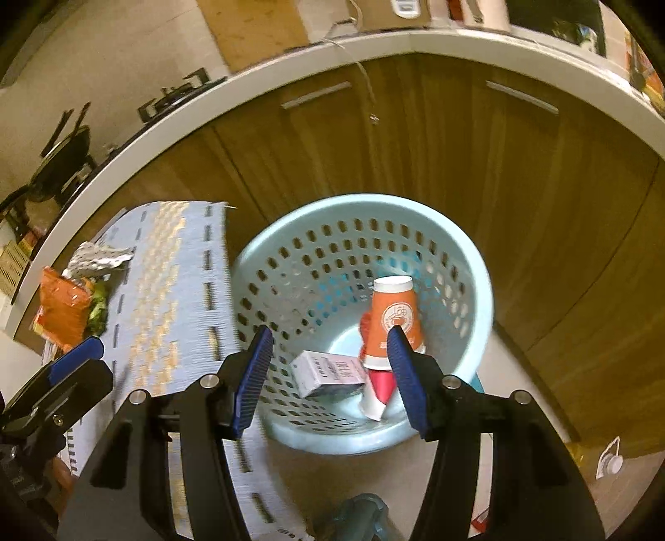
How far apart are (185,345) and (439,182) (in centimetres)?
68.9

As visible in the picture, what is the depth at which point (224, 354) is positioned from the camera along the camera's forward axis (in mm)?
159

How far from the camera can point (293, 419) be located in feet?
0.651

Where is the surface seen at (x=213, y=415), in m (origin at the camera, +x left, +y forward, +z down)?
(0.036, 0.062, 0.043)

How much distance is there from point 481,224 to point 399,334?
0.579 metres

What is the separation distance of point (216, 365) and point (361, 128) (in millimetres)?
528

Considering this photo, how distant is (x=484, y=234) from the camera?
1.832 ft

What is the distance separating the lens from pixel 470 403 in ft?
0.206

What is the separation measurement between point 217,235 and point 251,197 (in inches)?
12.14

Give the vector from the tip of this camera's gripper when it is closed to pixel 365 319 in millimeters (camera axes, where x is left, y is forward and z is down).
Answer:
(-46, 213, 30)

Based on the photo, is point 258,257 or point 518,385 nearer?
point 258,257

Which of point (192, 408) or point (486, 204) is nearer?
point (192, 408)

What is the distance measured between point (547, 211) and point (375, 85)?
42.2cm

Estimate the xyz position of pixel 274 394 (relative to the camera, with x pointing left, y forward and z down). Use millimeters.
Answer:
(61, 247, 132)

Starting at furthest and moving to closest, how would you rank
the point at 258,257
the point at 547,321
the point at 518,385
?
the point at 518,385 > the point at 547,321 > the point at 258,257

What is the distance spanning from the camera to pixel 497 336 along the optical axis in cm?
71.4

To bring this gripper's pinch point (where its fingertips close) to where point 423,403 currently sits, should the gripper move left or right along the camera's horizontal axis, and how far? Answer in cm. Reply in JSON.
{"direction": "right", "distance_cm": 2.8}

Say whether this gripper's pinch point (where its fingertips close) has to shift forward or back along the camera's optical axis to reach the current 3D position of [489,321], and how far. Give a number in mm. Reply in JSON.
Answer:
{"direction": "forward", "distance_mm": 36}

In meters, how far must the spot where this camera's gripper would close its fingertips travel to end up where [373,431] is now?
0.076

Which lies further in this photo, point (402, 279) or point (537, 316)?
point (537, 316)

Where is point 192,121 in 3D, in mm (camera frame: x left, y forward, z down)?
(236, 331, -253)

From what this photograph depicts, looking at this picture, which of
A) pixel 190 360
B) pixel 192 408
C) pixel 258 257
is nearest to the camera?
pixel 192 408

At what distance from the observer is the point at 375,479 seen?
1.791 feet

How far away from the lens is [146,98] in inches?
17.34

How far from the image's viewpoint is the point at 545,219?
0.349 meters

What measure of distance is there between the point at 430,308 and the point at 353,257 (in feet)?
0.421

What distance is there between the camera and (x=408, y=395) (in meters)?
0.082
